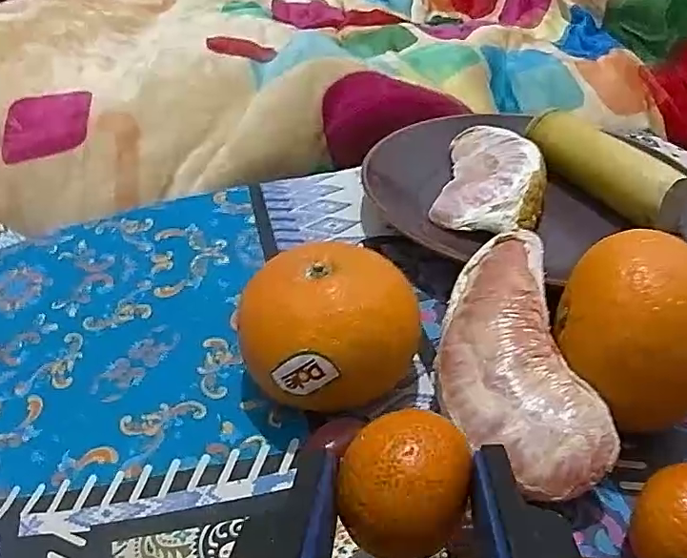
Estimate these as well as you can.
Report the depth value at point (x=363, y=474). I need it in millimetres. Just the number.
111
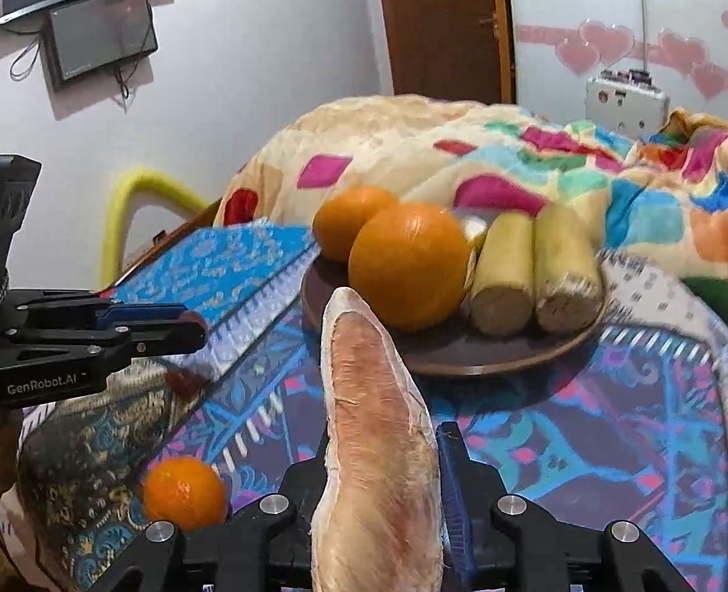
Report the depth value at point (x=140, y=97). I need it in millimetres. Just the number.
1067
